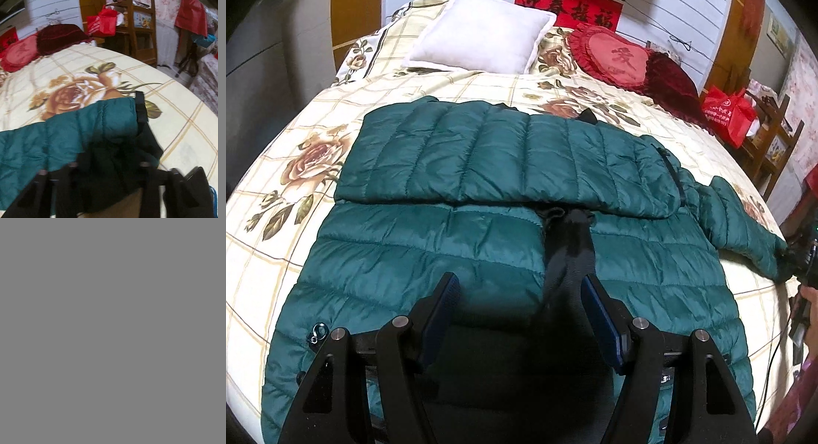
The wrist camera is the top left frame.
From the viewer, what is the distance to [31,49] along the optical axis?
576 mm

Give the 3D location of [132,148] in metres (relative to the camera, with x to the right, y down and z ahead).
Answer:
(0.028, 0.046, 0.114)

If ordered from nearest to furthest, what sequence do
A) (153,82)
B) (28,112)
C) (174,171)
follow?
(174,171), (28,112), (153,82)

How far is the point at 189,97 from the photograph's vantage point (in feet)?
0.70

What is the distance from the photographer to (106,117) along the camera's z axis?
0.457 feet

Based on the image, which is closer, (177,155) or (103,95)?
(177,155)

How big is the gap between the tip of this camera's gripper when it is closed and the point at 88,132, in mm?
32

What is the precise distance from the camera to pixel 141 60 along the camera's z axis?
2.949ft

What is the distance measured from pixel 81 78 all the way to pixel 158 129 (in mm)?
225

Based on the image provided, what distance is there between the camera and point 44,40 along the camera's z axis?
2.024ft

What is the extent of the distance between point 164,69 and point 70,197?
4.899ft

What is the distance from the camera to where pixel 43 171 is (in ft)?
0.20

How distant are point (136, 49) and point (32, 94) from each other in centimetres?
88.5

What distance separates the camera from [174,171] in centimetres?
6.6

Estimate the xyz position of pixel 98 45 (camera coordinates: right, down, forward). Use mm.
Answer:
(-91, -572, 794)

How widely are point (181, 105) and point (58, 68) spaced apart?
0.40 metres

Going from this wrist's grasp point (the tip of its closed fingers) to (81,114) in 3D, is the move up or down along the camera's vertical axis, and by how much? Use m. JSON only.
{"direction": "up", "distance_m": 0.039}

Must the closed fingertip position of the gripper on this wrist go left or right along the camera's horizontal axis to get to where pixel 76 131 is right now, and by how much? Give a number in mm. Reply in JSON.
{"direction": "left", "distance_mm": 43}

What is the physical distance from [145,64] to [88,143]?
0.32 meters

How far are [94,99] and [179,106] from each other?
189 millimetres

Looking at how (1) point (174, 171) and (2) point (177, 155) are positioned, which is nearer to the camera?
(1) point (174, 171)

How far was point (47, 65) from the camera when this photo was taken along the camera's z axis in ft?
1.22

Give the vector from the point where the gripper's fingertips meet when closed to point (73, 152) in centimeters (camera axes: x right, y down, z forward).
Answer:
(-4.2, 0.7, -0.7)

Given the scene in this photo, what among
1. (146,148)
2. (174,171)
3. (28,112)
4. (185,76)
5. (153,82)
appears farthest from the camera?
(185,76)

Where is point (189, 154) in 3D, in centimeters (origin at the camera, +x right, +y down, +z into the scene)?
(13.7, 7.3, 12.2)

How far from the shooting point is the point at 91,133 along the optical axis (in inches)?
5.25

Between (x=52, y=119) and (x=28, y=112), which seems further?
(x=28, y=112)
